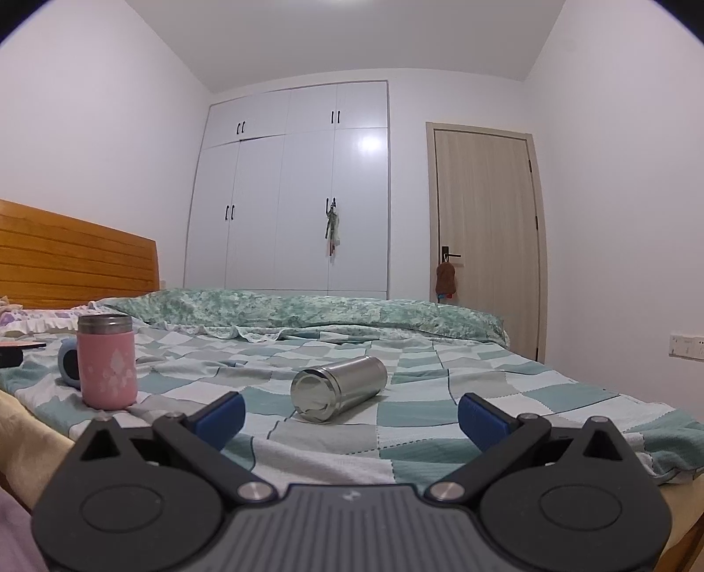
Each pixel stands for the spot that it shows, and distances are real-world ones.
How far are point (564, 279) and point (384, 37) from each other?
2.39 metres

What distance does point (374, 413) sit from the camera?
37.8 cm

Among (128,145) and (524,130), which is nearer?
(128,145)

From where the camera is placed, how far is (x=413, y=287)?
2.33m

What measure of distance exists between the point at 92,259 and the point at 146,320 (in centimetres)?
74.6

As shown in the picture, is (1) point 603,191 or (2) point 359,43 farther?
(2) point 359,43

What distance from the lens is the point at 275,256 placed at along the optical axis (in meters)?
2.46

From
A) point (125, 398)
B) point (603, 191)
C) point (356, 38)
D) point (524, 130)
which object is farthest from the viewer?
point (524, 130)

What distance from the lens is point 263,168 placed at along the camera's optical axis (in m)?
2.48

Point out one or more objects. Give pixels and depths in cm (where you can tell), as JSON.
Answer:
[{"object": "steel cup", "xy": [339, 387], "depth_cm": 35.7}, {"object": "wall socket", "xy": [686, 346]}]

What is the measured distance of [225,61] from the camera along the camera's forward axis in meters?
2.13

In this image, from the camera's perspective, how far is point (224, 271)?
2529 millimetres

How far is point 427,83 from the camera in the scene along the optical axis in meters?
2.30

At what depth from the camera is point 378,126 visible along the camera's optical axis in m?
2.36

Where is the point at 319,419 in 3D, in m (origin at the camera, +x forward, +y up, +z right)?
(0.357, -0.114, -0.037)

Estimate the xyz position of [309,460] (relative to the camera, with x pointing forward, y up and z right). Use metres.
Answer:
(0.197, -0.091, -0.028)

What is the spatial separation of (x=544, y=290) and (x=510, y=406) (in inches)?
88.97

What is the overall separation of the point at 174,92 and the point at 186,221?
123.2cm
